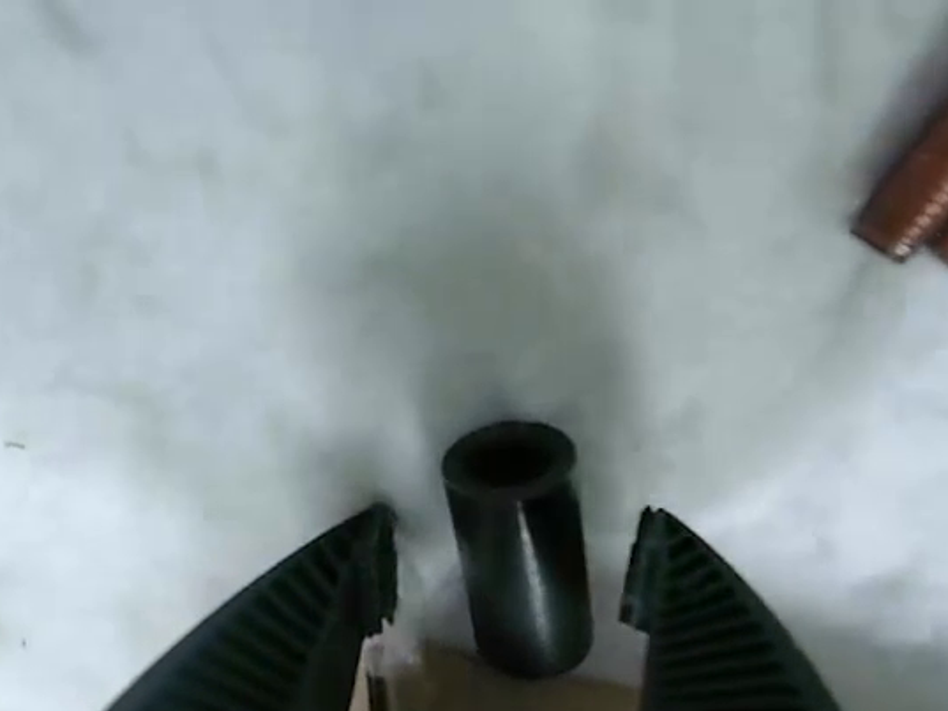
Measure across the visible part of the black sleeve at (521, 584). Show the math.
Real size: about 4.6 cm
Edges: (504, 423), (531, 679)
Apparent size = sqrt((531 - 504)^2 + (679 - 423)^2) = 257 px
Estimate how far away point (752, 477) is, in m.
0.143
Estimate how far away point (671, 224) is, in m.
0.117
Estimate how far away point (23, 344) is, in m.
0.111
